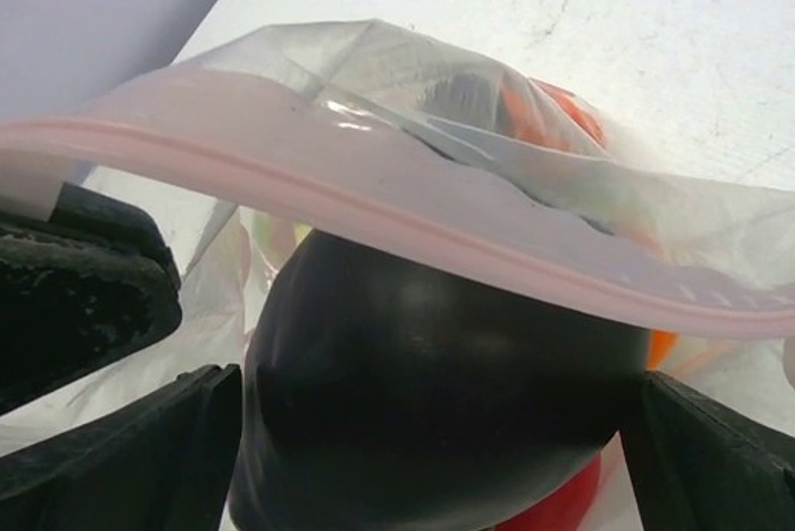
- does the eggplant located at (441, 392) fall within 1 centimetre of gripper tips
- no
